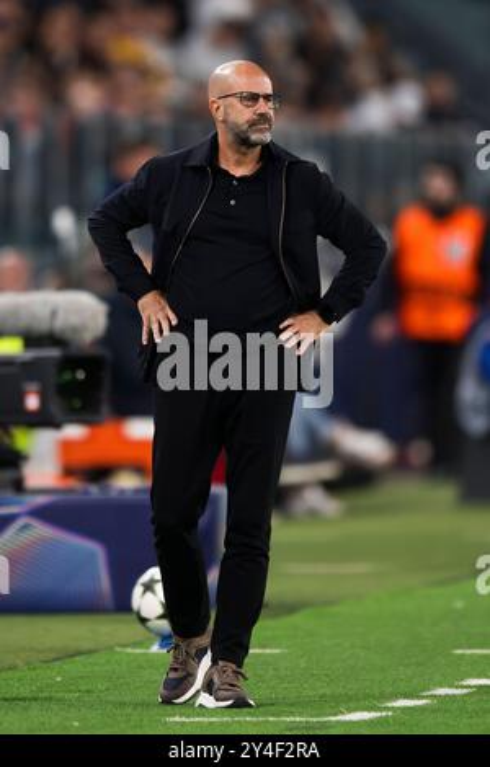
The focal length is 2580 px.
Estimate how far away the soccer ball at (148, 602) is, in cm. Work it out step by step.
Edge pixels: (149, 568), (162, 638)
Actual span ≈ 30.9 cm
Apparent span = √((162 - 149)² + (638 - 568)²) = 71 px
Depth = focal length × actual span / apparent span = 2580 × 30.9 / 71 = 1122.8 cm
